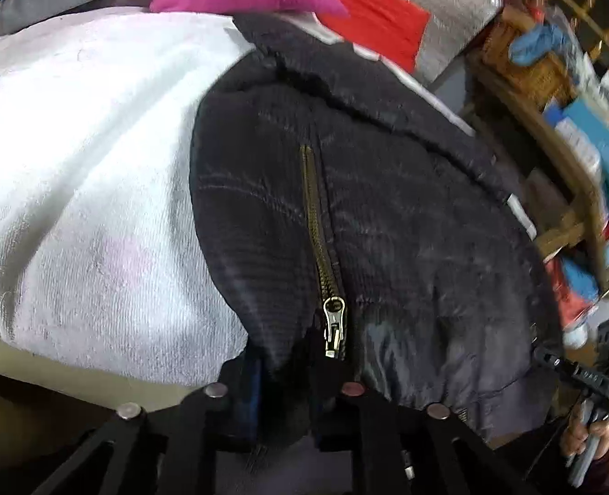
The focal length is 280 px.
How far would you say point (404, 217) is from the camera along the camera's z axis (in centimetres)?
22.3

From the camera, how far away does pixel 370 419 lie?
6.4cm

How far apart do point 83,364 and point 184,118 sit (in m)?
0.17

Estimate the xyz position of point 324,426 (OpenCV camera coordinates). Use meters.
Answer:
(0.007, 0.050, 0.068)

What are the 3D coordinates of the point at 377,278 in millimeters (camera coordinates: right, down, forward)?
(46, 19, 171)

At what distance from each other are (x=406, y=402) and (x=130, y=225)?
189 mm

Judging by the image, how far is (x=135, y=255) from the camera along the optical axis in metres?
0.12

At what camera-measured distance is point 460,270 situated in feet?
0.77

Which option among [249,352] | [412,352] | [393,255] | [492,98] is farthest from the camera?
[492,98]

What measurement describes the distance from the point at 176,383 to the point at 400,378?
0.409 ft

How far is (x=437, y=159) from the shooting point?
0.32 m

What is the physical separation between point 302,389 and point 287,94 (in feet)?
0.80

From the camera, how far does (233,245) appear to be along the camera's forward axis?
0.412 ft

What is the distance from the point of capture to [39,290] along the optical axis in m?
0.09

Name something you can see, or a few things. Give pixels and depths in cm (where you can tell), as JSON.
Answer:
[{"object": "red cloth", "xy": [376, 17]}, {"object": "cluttered wooden shelf", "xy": [563, 132]}, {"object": "brass zipper", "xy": [332, 316], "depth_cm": 14.1}, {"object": "large dark jacket", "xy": [394, 233], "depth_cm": 20.7}, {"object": "white towel", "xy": [64, 205], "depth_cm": 11.1}]

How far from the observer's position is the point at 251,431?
6.4cm

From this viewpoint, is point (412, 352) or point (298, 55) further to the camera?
point (298, 55)

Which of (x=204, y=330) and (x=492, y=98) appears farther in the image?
(x=492, y=98)
